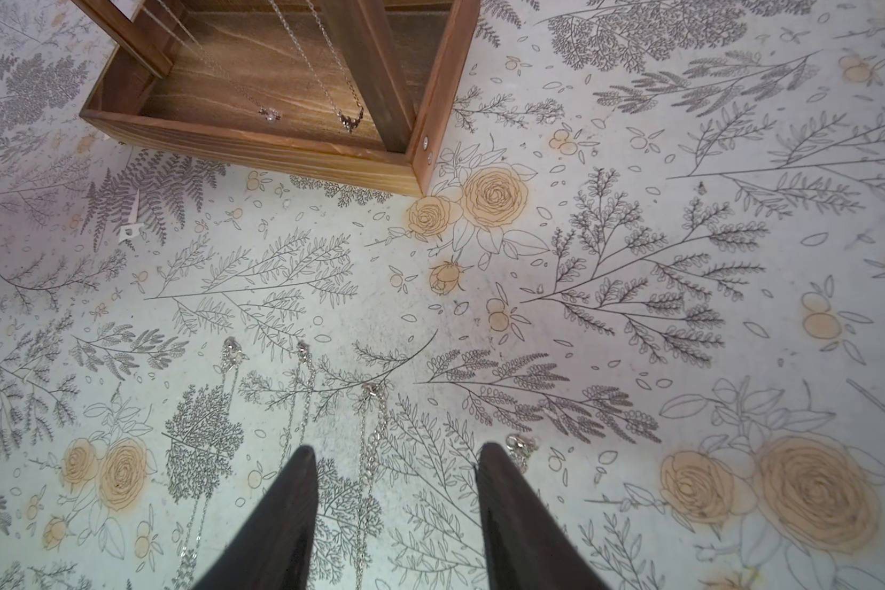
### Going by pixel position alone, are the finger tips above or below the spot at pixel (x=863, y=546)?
above

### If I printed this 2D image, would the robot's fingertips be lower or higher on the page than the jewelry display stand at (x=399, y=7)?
lower

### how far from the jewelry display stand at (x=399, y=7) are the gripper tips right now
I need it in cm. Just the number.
28.4

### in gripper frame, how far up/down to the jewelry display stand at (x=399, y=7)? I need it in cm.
12.9 up

